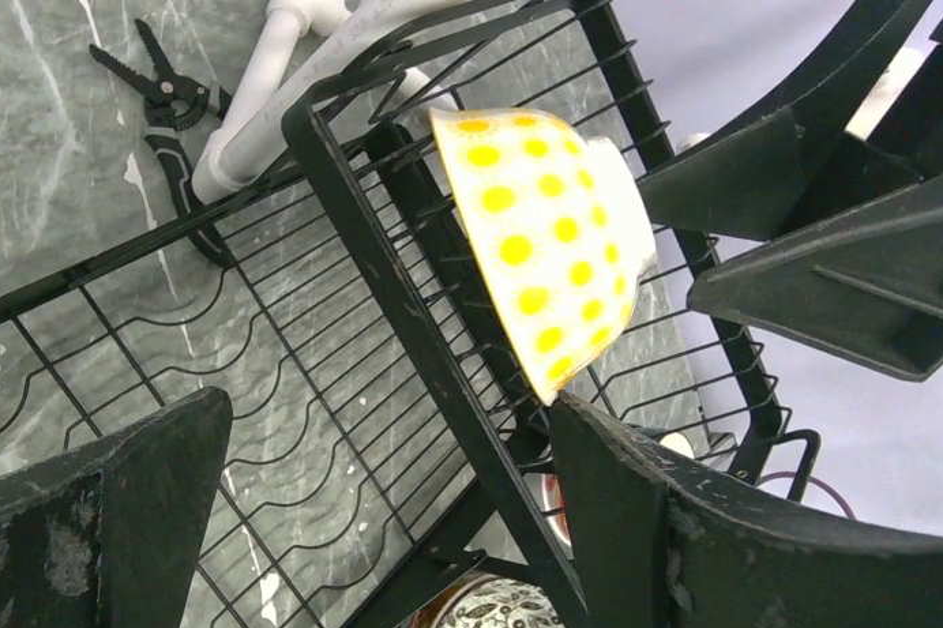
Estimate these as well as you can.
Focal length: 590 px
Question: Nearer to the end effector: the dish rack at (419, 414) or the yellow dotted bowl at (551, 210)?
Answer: That's the yellow dotted bowl.

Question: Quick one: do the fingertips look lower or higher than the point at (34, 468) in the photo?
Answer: The fingertips are higher in the photo.

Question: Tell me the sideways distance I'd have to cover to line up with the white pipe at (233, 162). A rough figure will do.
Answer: Close to 10 centimeters left.

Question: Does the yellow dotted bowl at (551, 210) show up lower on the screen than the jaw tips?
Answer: No.

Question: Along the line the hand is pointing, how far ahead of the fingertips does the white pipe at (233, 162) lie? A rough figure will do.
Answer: 21 centimeters along the approach axis.

